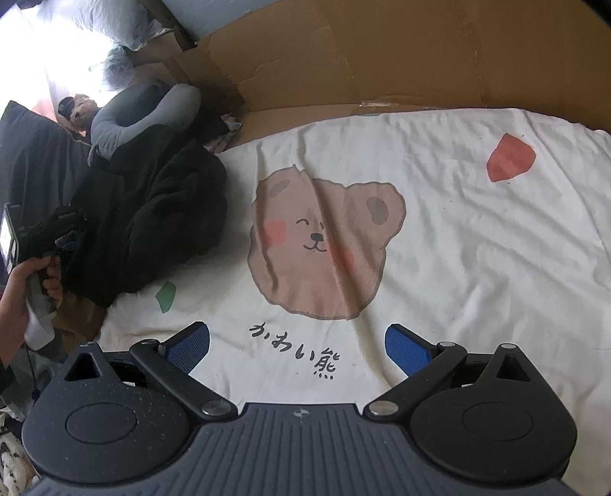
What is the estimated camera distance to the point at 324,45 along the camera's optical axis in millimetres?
358

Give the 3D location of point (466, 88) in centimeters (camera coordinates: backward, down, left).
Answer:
(-28.8, -23.1, -22.2)

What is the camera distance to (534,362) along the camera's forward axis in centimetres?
15.0

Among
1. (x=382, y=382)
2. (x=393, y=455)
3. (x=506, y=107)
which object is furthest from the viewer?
(x=506, y=107)

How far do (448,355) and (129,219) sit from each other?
47.4 cm

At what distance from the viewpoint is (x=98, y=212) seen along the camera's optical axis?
414 millimetres

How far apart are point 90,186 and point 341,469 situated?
64.2 cm

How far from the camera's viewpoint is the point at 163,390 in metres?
0.064

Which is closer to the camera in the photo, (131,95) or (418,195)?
(418,195)

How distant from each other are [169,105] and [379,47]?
0.444 metres

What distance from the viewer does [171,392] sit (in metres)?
0.062

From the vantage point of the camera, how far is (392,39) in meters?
0.289

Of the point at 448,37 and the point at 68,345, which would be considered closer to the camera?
the point at 448,37

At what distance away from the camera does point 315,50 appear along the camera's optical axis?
0.375 meters

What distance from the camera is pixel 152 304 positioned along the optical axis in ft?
1.255

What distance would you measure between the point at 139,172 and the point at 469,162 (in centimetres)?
50.7

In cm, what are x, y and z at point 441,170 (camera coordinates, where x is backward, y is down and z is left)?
(-27.2, -9.5, -15.1)

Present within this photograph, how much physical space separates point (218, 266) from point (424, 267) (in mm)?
245

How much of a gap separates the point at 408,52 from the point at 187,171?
0.358m

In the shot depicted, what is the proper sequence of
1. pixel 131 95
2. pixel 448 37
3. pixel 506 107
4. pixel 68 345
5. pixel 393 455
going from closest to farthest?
pixel 393 455, pixel 448 37, pixel 506 107, pixel 68 345, pixel 131 95

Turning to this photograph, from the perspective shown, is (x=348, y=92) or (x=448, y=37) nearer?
(x=448, y=37)

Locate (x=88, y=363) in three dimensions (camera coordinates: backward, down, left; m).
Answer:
(-0.070, 0.035, 0.071)

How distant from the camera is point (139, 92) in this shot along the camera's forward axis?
0.561 meters
